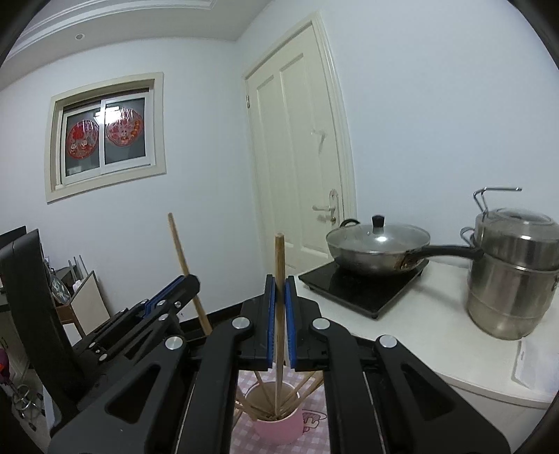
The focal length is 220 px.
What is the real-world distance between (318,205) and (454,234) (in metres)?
0.712

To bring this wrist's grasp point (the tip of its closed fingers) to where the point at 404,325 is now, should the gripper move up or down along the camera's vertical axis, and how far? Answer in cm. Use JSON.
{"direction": "down", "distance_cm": 17.9}

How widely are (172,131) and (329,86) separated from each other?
114.0 cm

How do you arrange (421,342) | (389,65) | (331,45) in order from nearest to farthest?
(421,342), (389,65), (331,45)

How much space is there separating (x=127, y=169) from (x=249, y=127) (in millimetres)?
1005

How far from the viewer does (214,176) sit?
1555 mm

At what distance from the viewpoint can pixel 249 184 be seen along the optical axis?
171.1 centimetres

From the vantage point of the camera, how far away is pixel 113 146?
1184mm

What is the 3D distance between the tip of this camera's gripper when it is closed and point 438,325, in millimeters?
447

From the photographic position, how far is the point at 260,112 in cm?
141.5

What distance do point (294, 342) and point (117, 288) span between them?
1712mm

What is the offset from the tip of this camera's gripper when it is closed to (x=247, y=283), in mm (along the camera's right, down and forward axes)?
(-271, 439, 1669)

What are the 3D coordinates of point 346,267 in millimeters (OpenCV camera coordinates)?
(186, 108, 567)

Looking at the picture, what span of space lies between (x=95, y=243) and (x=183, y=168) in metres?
0.872

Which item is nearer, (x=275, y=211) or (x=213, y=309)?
(x=275, y=211)

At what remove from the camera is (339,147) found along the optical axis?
92.1 cm

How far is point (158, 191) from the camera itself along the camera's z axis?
1355mm

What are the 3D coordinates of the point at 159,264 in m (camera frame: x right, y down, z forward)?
(-0.877, 0.268, 1.402)

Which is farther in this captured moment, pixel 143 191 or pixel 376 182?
pixel 143 191

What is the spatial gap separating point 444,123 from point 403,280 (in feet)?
1.749

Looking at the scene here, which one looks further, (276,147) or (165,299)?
(276,147)

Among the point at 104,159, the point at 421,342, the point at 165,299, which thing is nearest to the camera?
the point at 165,299

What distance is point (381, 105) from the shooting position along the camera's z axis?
681 mm

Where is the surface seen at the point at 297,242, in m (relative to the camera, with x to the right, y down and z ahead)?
(0.119, 0.092, 1.376)

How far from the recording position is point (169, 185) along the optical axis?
1.392 m

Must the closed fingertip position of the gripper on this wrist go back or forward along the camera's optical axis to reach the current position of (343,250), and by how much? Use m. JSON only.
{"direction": "forward", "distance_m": 0.402}

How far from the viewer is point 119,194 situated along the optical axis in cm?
120.2
